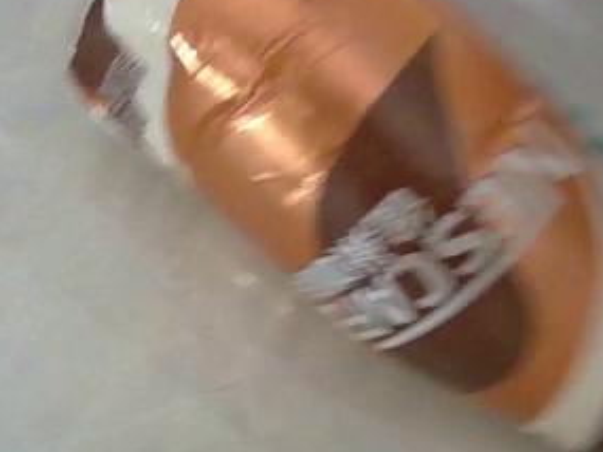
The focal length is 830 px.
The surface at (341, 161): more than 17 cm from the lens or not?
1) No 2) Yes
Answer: 1
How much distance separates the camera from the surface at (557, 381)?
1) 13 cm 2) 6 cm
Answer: 1
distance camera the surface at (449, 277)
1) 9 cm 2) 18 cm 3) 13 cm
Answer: 3
